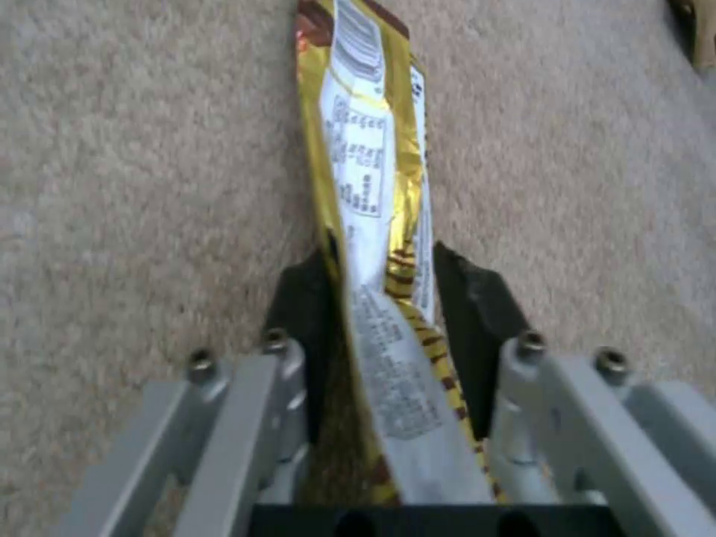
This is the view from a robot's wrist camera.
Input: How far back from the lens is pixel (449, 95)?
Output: about 21.9 cm
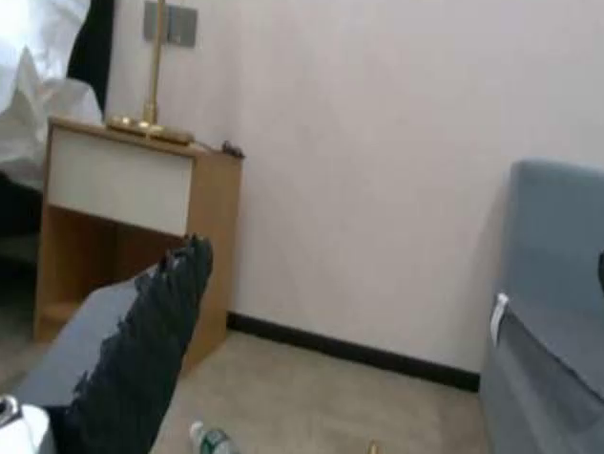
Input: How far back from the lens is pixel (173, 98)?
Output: about 162.4 cm
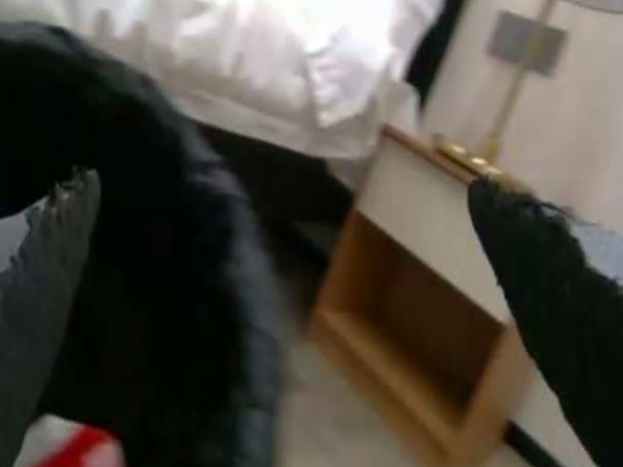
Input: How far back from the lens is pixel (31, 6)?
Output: about 53.7 cm
